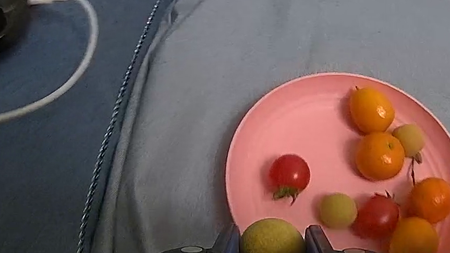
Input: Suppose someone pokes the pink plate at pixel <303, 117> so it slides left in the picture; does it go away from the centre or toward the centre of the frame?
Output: toward the centre
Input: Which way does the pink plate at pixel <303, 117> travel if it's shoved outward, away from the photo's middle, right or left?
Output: right
